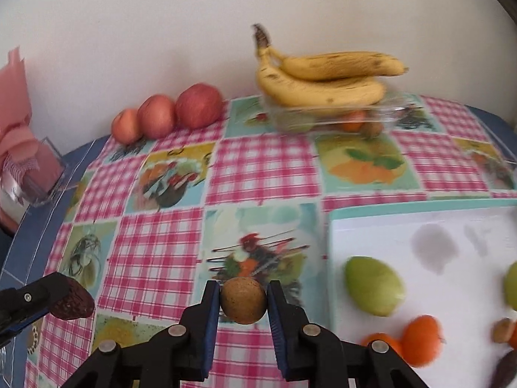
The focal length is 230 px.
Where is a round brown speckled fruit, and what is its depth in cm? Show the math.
Location: (242, 294)
Opposite edges: (243, 277), (243, 324)
Size in the image = 324 - 277 = 47 px
Real size: about 2.5 cm
Depth = focal length * real size / size in the image = 230 * 2.5 / 47 = 12.2 cm
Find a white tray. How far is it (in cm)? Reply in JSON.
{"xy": [373, 230], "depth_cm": 18.2}
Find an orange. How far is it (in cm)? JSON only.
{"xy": [421, 338], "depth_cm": 10.4}
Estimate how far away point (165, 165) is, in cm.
30.1
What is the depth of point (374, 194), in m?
0.20
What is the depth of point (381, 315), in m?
0.13
